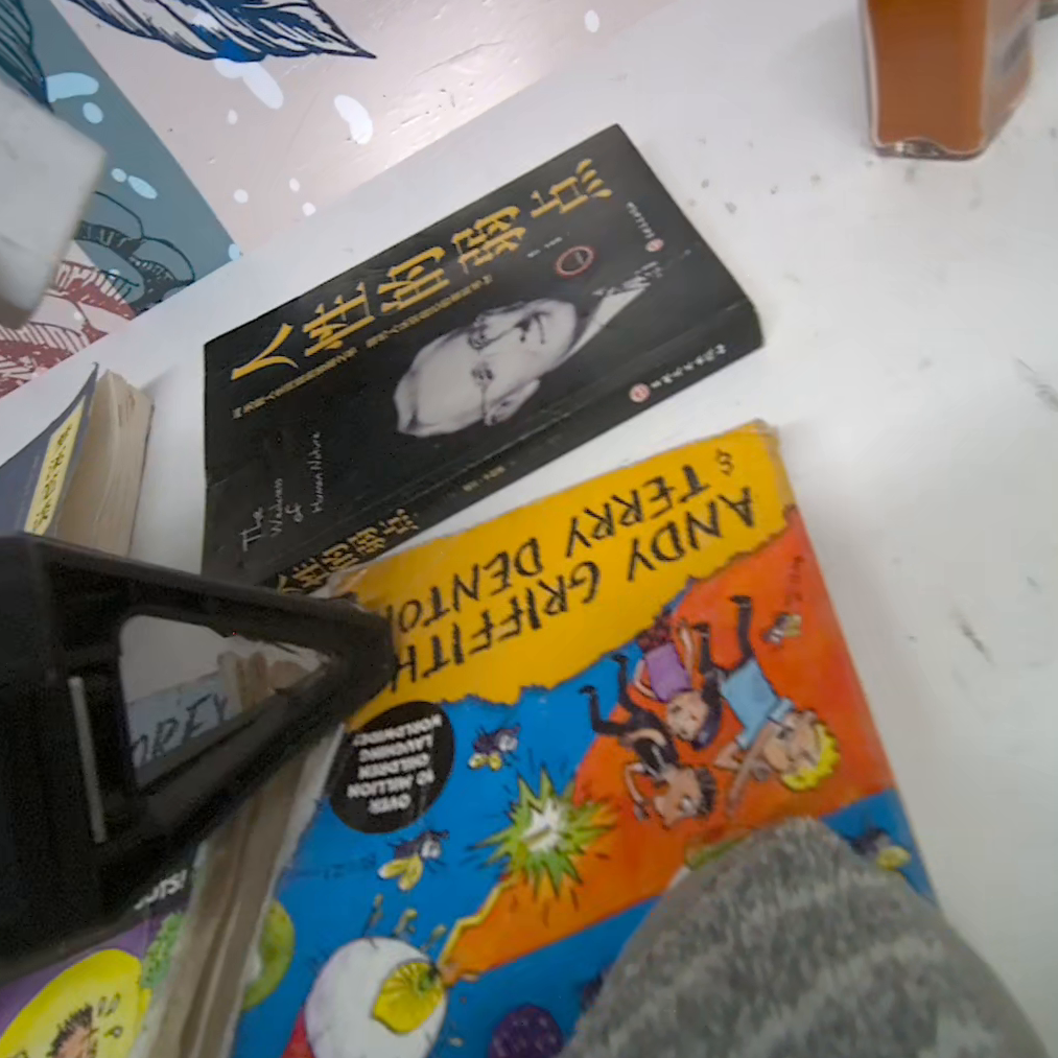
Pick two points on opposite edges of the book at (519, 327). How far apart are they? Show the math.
Physical size ~ 18.0 cm
Edge pixels: (207, 494), (697, 232)
Apparent size = sqrt((697 - 207)**2 + (494 - 232)**2) = 556 px
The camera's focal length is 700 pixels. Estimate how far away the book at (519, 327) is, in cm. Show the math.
Depth = focal length * physical size / apparent size = 700 * 18.0 / 556 = 22.7 cm
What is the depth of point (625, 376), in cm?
19.2
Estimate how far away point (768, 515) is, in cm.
14.9
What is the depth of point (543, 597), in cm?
16.0
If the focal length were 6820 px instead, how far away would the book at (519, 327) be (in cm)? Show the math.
Depth = focal length * physical size / apparent size = 6820 * 18.0 / 556 = 220.8 cm
